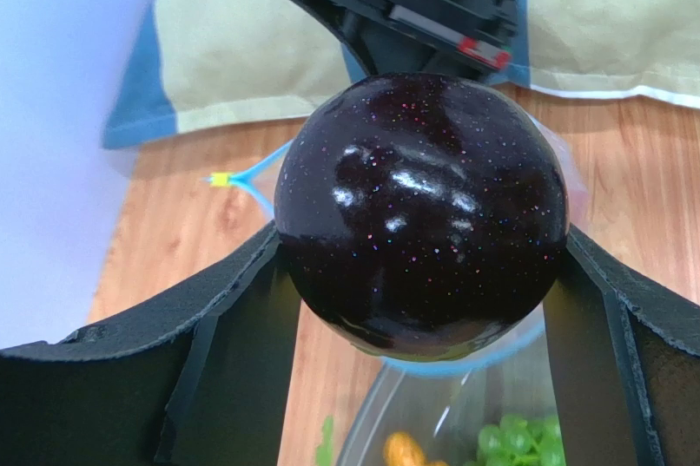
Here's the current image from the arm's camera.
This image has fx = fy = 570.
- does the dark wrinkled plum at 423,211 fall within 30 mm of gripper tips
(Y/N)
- N
